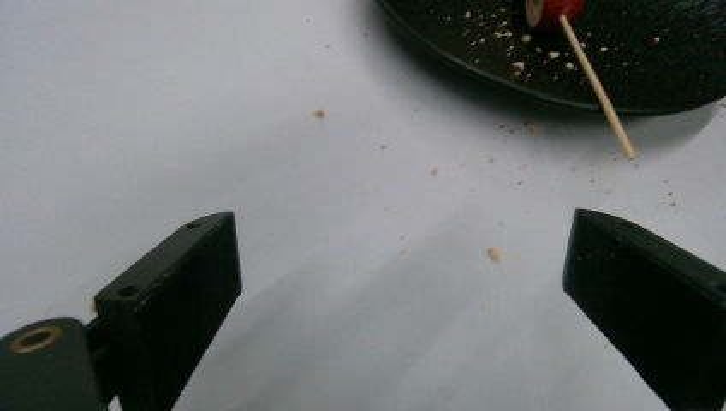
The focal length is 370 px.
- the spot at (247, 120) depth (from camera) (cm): 15.9
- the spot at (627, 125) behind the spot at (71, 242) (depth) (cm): 5.5
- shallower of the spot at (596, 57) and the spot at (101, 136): spot at (101, 136)
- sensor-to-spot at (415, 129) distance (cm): 16.5
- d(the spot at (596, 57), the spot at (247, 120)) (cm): 17.7
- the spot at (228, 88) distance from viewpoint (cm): 16.8
